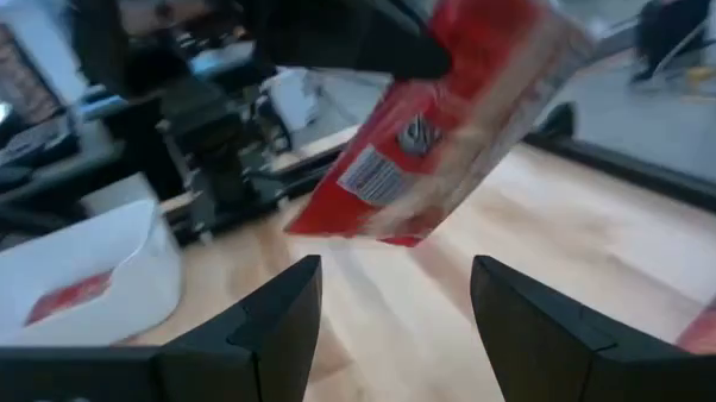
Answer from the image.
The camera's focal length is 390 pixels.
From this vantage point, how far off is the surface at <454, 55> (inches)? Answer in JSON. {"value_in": 6.3}
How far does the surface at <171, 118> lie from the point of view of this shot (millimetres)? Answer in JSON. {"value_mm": 444}
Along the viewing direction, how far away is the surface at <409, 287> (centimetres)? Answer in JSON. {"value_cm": 34.0}
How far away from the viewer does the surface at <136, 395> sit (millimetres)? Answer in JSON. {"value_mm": 34}
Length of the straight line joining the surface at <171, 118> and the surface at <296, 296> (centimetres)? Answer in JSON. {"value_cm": 43.3}
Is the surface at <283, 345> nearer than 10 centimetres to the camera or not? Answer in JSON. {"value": true}
